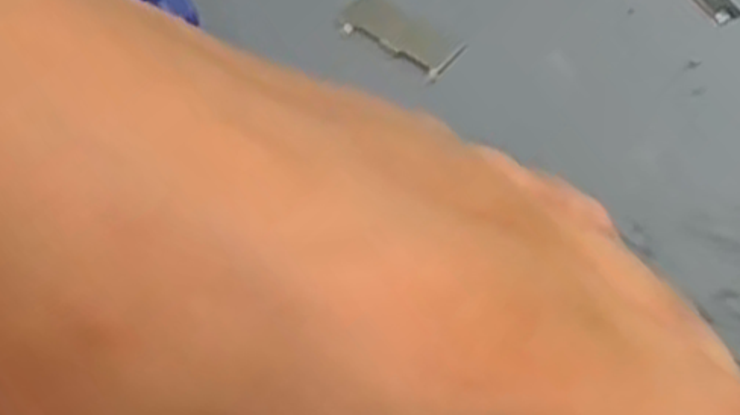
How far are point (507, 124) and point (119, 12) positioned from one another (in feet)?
0.434

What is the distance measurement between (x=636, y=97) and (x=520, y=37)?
0.101ft

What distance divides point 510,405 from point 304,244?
30 millimetres

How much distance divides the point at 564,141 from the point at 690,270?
0.132 feet

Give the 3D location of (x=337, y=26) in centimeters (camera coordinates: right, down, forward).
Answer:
(-0.8, -4.3, 27.9)

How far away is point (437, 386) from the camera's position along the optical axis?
13.6 cm

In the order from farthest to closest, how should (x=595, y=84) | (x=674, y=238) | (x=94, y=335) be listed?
(x=595, y=84), (x=674, y=238), (x=94, y=335)

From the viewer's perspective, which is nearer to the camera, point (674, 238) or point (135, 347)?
point (135, 347)

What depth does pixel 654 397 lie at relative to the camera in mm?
146

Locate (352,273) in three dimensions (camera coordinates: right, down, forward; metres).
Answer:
(-0.002, 0.008, 0.138)

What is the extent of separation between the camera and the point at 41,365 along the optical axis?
0.443 feet

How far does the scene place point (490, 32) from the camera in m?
0.281

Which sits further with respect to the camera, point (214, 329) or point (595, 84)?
point (595, 84)

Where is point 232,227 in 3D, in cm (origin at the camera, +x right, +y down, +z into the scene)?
(-1.6, 0.2, 13.5)

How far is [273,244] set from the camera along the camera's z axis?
0.137 meters

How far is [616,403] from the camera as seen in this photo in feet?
0.470

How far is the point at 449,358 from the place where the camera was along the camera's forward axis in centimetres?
13.7

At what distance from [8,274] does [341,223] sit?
0.125 feet

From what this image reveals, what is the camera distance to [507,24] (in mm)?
282

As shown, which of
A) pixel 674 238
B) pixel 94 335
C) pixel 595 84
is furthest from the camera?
pixel 595 84

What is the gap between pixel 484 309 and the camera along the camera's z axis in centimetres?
14.1
